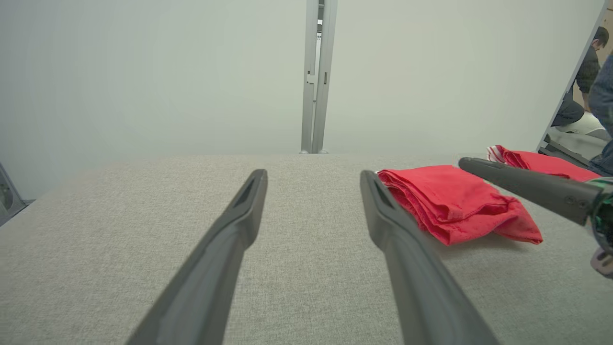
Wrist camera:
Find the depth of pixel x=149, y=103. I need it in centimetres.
Maybe 68 cm.
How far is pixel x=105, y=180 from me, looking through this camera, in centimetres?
Depth: 38 cm.
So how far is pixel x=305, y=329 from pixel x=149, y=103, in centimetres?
My estimate is 74 cm.
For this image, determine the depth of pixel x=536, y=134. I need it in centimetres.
Looks like 93 cm.
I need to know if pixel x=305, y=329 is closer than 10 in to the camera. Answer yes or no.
yes
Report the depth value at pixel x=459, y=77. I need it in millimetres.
That's 773 mm.
